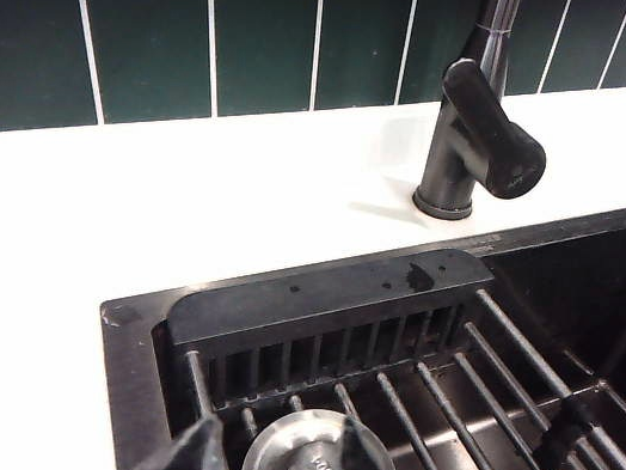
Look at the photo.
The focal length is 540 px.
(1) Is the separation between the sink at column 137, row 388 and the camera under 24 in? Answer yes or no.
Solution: Yes.
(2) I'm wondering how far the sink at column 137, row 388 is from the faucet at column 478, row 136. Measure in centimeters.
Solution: 24.8 cm.
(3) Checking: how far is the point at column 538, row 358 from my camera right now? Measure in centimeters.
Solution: 31.9 cm.
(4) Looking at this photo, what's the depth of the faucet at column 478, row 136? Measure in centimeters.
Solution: 34.6 cm.
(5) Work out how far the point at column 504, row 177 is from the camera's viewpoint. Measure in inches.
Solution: 13.4 in.
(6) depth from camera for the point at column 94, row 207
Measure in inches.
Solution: 15.8 in.
